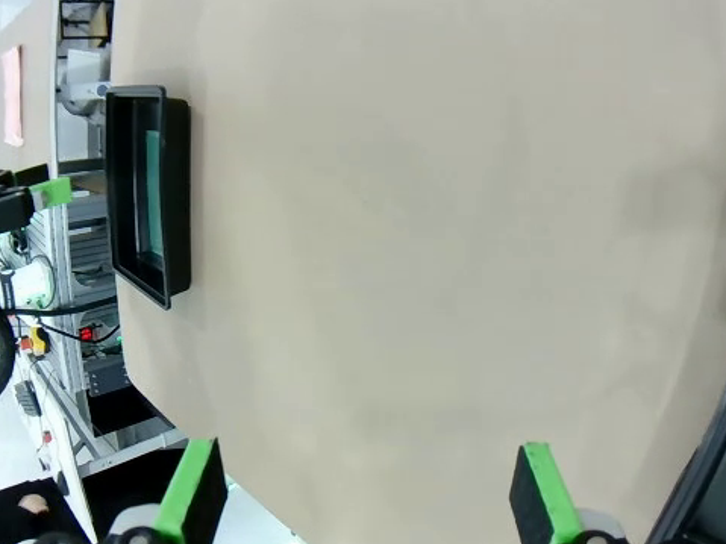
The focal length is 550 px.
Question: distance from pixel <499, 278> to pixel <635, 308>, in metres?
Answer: 0.069m

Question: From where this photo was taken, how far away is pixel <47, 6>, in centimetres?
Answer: 119.2cm

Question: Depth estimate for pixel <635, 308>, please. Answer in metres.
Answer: 0.212m

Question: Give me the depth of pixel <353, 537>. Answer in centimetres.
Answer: 37.4cm

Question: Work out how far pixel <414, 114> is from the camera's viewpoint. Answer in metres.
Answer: 0.275m

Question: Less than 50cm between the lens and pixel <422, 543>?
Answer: yes

